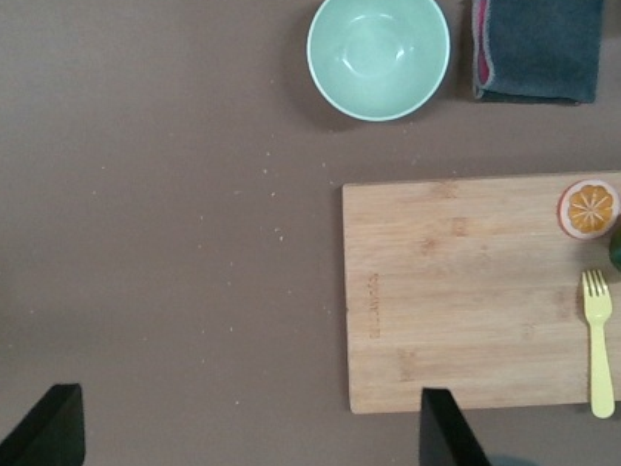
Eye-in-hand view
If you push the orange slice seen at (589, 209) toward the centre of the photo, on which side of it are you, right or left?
Right

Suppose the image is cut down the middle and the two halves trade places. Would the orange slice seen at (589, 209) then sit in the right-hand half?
No

